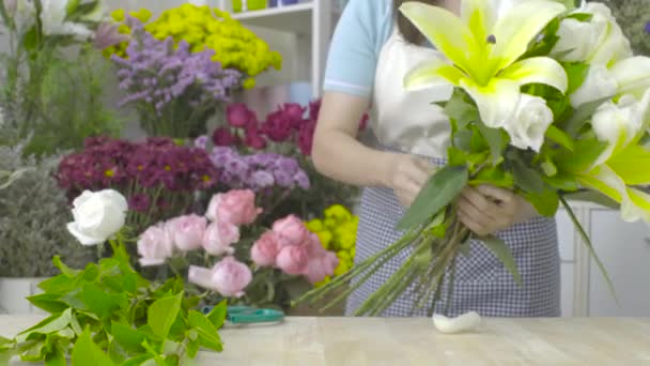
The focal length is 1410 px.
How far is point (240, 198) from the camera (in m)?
2.876
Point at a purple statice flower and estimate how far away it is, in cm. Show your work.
Pixel: (170, 73)
Edge pixels: (111, 58), (236, 87)
Size in the image = sqrt((236 - 111)^2 + (87 - 58)^2) = 128 px
True size: about 33.1 cm
Depth = focal length * true size / size in the image = 1410 * 33.1 / 128 = 364.6 cm
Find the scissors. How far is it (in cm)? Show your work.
Pixel: (249, 315)
Edge pixels: (202, 310), (283, 318)
Size in the image = sqrt((283 - 202)^2 + (318 - 310)^2) = 81 px
True size: about 11.4 cm
Depth = focal length * true size / size in the image = 1410 * 11.4 / 81 = 198.4 cm
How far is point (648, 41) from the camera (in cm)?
357.0
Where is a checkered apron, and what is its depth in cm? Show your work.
Pixel: (387, 211)
Edge pixels: (378, 57), (507, 316)
Size in the image = sqrt((507 - 378)^2 + (316 - 57)^2) = 289 px
True size: about 52.5 cm
Depth = focal length * true size / size in the image = 1410 * 52.5 / 289 = 256.1 cm
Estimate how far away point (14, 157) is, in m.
2.992
